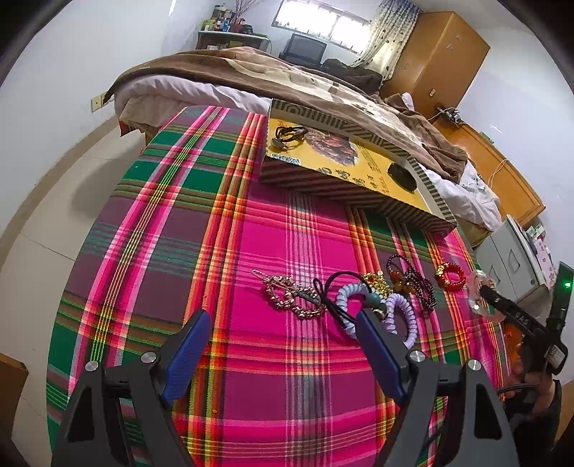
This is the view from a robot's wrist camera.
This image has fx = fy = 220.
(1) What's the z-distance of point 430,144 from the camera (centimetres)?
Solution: That's 113.7 cm.
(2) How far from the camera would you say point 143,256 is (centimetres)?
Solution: Point 143,256 sits about 14.2 cm away.
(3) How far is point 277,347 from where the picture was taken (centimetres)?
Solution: Its depth is about 13.8 cm.
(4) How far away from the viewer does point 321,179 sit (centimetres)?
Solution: Roughly 22.2 cm.
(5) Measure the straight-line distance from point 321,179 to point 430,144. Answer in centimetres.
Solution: That's roughly 148.3 cm.
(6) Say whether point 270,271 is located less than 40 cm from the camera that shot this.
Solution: Yes
